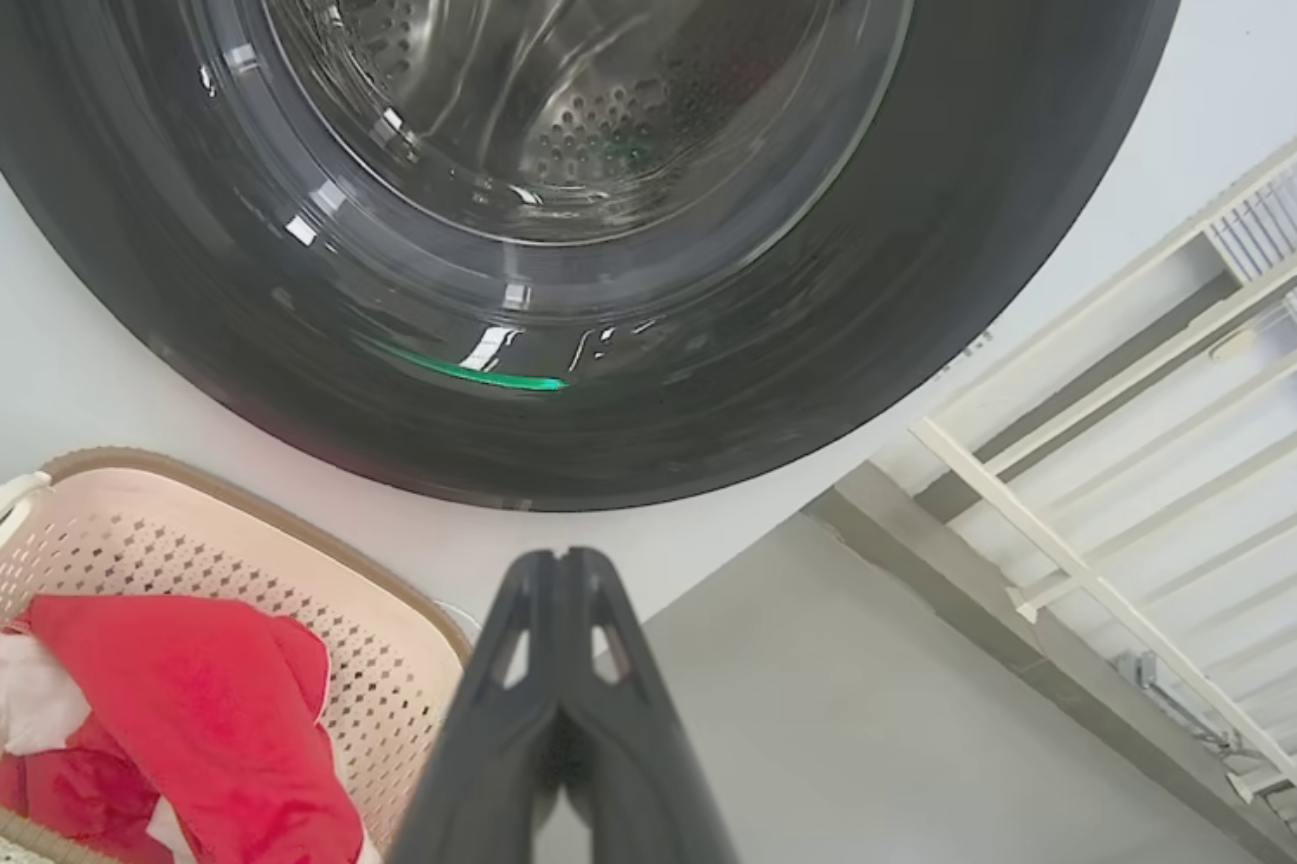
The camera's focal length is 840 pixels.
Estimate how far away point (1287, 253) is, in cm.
127.7
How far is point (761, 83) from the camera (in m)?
0.377
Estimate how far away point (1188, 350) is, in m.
1.368
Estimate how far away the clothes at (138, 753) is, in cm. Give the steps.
Physical size ≈ 17.3 cm
Endpoints: (6, 752), (333, 756)
Size in the image = √((333 - 6)² + (756 - 752)²) = 327 px
Distance = focal length · physical size / size in the image = 840 · 17.3 / 327 = 44.4 cm
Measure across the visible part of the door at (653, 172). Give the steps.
Physical size ≈ 47.1 cm
Endpoints: (2, 172), (1105, 172)
Size in the image = 1105 - 2 = 1103 px
